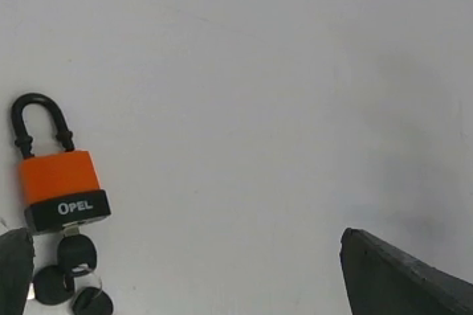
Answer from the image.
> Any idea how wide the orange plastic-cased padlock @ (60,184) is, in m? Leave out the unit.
0.04
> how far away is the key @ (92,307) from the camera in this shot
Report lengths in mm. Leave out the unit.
300
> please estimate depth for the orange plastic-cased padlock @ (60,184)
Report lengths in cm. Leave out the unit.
29
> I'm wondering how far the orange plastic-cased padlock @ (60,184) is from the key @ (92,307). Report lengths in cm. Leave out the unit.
7
